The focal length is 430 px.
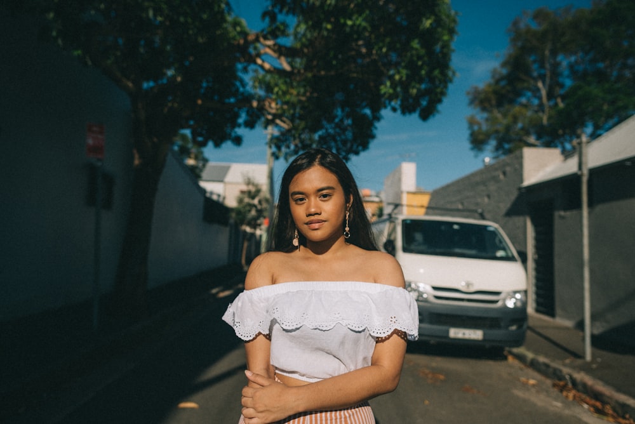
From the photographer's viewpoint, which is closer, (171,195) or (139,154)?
(139,154)

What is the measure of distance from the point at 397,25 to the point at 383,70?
0.86m

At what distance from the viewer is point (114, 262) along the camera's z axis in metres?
10.2

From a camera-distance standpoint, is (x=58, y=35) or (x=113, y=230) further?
(x=113, y=230)

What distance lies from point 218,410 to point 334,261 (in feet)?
9.61

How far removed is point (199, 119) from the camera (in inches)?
390

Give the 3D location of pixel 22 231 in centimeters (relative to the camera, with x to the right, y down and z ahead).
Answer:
(-465, 32, 678)

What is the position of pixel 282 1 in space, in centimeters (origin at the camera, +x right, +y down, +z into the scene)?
(-55, -333, 679)

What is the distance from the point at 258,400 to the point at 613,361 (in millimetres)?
6281

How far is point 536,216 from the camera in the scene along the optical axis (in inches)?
416

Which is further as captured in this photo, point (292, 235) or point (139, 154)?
point (139, 154)

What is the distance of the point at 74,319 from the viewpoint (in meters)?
6.95

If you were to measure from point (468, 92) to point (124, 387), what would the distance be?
25495mm

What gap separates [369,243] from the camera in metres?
1.85

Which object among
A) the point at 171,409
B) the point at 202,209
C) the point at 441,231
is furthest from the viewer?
the point at 202,209

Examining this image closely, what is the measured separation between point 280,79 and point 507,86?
19605 mm

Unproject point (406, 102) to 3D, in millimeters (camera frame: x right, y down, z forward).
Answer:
(1622, -2006, 7871)

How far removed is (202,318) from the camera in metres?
8.85

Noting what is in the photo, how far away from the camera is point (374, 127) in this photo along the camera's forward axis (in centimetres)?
909

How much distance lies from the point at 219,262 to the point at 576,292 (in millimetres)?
18001

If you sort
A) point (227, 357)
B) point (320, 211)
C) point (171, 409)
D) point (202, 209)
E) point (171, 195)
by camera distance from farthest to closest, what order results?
point (202, 209), point (171, 195), point (227, 357), point (171, 409), point (320, 211)

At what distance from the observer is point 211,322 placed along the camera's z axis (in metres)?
8.37

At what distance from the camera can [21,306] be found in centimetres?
679
